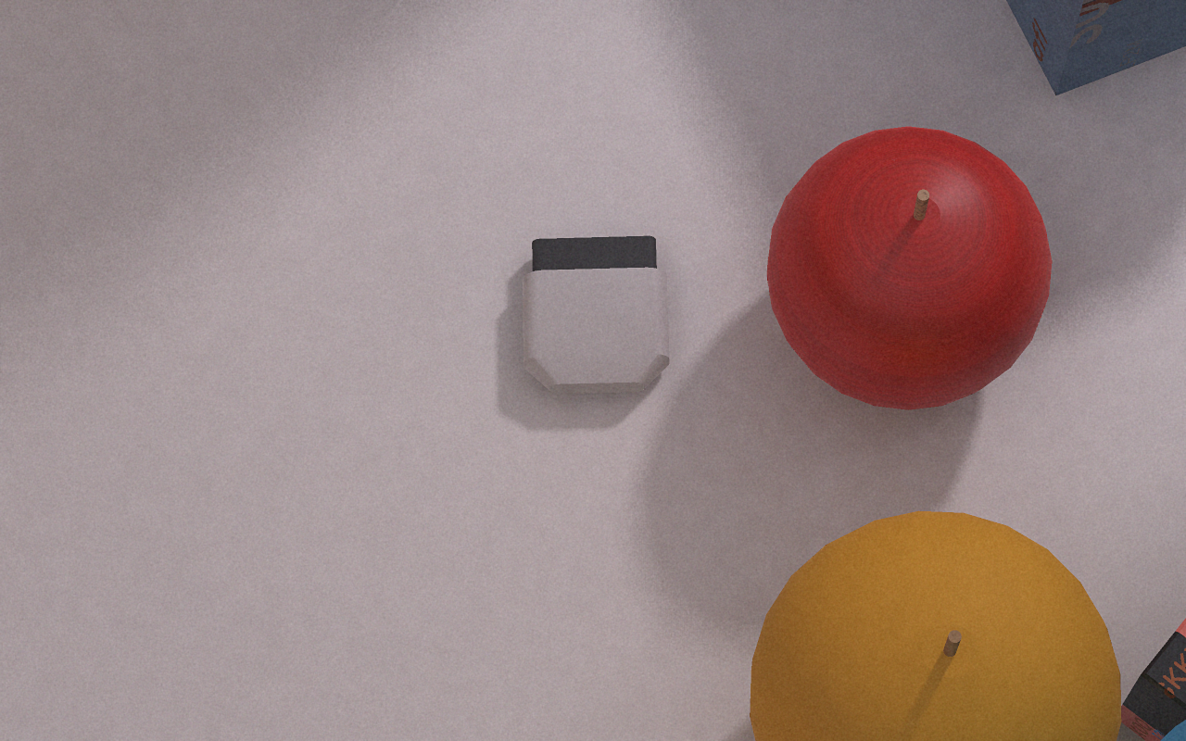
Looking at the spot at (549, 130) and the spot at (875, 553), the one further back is the spot at (549, 130).
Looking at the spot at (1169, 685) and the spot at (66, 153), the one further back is the spot at (66, 153).
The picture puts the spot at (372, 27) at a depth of 26.7 in.
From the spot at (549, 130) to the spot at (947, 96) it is 3.7 in.
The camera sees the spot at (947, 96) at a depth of 26.3 in.
